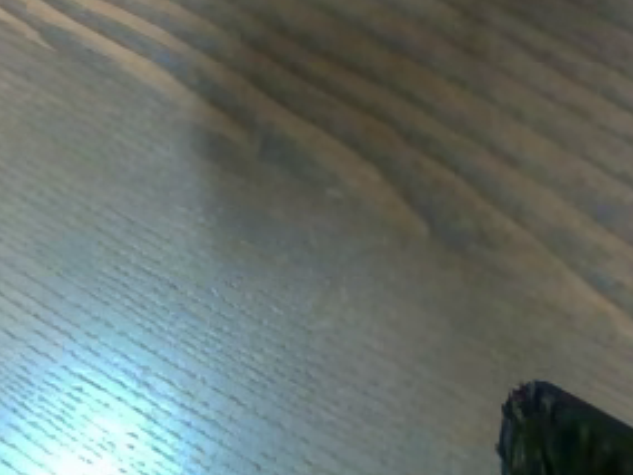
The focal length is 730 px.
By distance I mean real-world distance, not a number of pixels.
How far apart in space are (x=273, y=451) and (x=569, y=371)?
9.2cm

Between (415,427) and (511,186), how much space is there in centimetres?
7.9

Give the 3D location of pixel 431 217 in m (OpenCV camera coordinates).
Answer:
(0.033, -0.007, 0.233)

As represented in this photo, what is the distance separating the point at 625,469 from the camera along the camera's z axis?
7.8cm

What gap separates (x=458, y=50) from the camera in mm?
232

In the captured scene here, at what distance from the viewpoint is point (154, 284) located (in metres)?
0.225

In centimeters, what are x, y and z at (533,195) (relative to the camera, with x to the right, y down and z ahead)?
(6.4, -1.3, 23.6)

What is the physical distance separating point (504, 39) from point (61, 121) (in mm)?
141

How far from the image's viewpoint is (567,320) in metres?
0.237

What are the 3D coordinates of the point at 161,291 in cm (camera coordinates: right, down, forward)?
(-4.9, 1.7, 22.6)

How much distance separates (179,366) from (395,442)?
0.069 m

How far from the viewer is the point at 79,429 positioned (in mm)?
224

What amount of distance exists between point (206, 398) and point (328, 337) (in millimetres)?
42

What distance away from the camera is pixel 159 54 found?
0.223 metres

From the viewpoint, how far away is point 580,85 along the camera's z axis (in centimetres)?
23.6

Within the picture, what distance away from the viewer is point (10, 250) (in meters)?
0.221

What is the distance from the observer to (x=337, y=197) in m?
0.230
